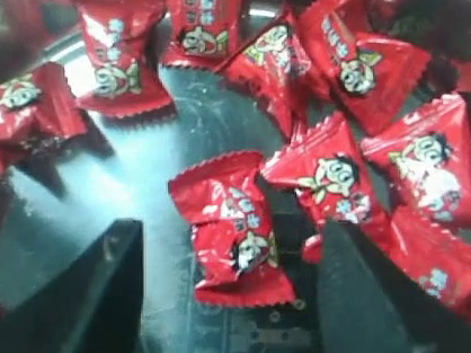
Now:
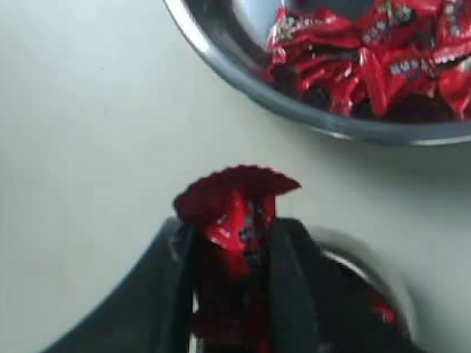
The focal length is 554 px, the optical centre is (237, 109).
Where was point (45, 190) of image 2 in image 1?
out of view
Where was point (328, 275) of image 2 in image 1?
on the gripper
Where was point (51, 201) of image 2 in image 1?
out of view
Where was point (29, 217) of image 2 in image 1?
out of view
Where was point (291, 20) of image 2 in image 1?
out of view
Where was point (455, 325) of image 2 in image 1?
out of view
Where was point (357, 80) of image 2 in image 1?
out of view
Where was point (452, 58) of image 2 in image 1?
out of view
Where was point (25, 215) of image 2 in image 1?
out of view
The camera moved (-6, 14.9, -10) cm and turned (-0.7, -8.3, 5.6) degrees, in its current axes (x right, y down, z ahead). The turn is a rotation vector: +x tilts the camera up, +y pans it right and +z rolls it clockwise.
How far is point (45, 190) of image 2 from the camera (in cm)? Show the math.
Match in image 1: out of view, so can't triangulate
Estimated depth: about 28.5 cm
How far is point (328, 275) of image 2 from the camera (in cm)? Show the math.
Match in image 1: it moves with the camera, so can't triangulate
Estimated depth: about 8.8 cm
